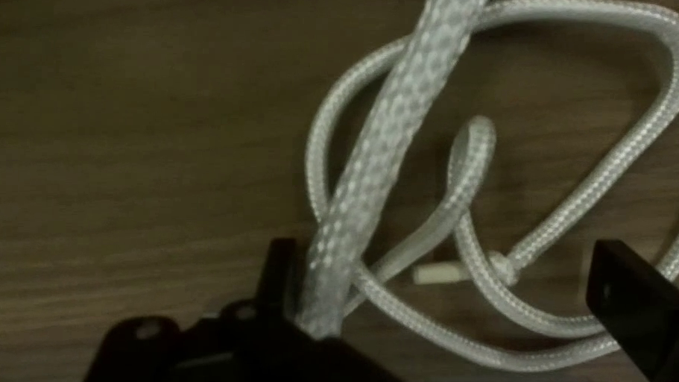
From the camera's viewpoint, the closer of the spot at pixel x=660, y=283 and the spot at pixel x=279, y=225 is the spot at pixel x=660, y=283.
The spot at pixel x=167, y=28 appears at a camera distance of 15cm.
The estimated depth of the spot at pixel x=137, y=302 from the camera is 17cm.
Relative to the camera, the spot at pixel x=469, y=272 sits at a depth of 17cm.
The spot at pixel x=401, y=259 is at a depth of 17cm.
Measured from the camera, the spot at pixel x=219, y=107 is 15cm away.
